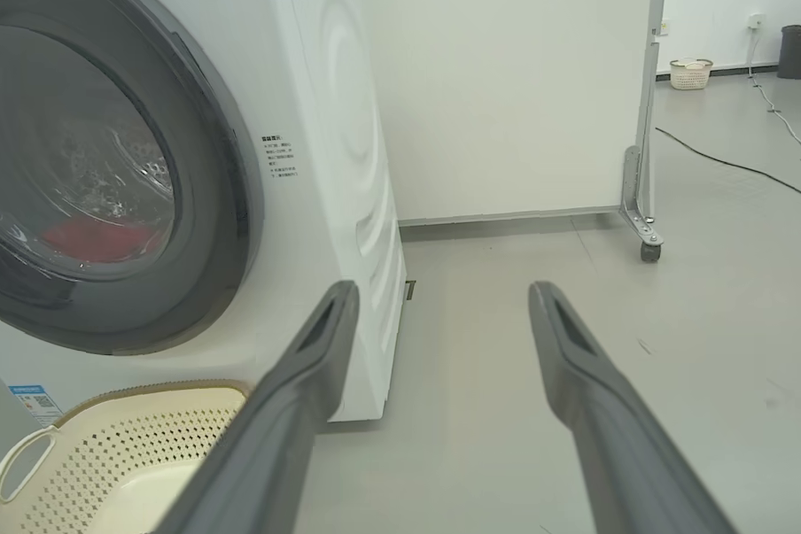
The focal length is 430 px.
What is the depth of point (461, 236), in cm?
123.4
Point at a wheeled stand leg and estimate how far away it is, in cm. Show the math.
Position in the image: (636, 165)
Edges: (626, 150), (648, 261)
Apparent size = sqrt((648 - 626)^2 + (261 - 150)^2) = 113 px
Real size ≈ 27.1 cm
Distance from the camera = focal length * real size / apparent size = 430 * 27.1 / 113 = 103.1 cm
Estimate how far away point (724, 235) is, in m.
1.06
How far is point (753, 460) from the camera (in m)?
0.55
